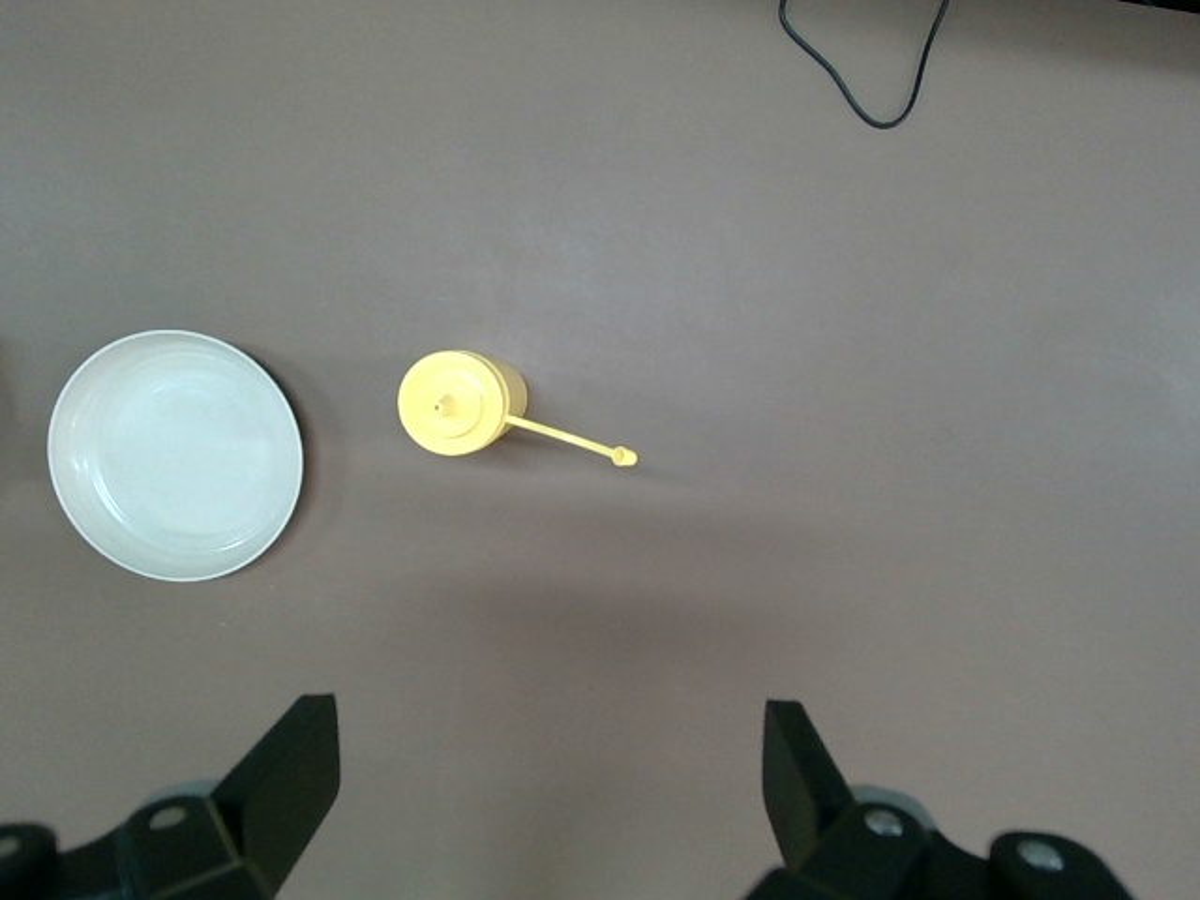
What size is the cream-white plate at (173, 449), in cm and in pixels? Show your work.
True size ≈ 19.7 cm
Edge pixels: (49, 455), (302, 455)
Size in the image = 302 - 49 = 253 px
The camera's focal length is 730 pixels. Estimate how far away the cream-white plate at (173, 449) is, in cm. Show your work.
Depth = focal length · true size / size in the image = 730 · 19.7 / 253 = 56.8 cm
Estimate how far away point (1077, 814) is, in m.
0.625
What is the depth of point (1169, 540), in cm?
60.4
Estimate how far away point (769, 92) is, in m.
0.566
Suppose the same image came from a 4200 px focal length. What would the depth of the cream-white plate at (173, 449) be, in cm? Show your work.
Depth = focal length · true size / size in the image = 4200 · 19.7 / 253 = 327.0 cm
